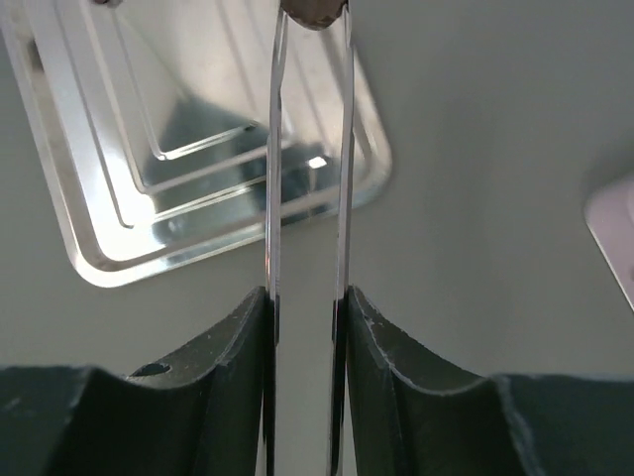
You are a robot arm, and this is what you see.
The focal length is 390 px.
Would you say the point at [4, 211] sits under 20 centimeters away from the camera? Format: JSON
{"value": false}

Which sits closer to the camera, the point at [402, 118] or the point at [242, 335], in this frame? Format: JSON
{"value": "point at [242, 335]"}

Kindly provide the distance between the point at [265, 77] and the point at [140, 274]. Use cm. Format: JSON
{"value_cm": 18.3}

what is distance of the point at [252, 284] to the camera
Use cm. Format: JSON
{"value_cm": 30.1}

